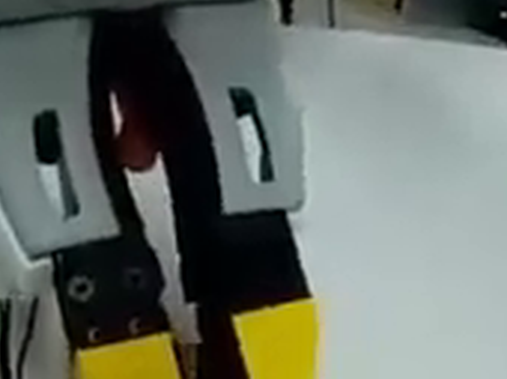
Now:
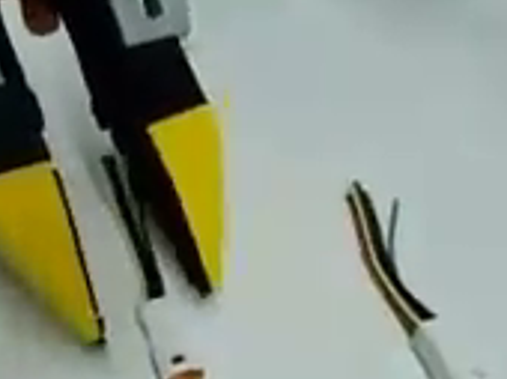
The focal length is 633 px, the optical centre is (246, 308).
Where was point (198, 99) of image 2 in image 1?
moved
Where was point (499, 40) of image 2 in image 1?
[466, 173]
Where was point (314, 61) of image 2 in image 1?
hidden
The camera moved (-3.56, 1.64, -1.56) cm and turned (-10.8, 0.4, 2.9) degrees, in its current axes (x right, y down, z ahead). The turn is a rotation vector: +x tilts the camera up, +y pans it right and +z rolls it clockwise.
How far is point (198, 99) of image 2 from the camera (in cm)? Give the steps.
Match in image 1: it moved, so can't triangulate
Estimated depth ≈ 16.9 cm
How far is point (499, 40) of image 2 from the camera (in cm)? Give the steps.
Match in image 1: (466, 173)
Lens distortion: too large to triangulate
Estimated depth ≈ 34.2 cm
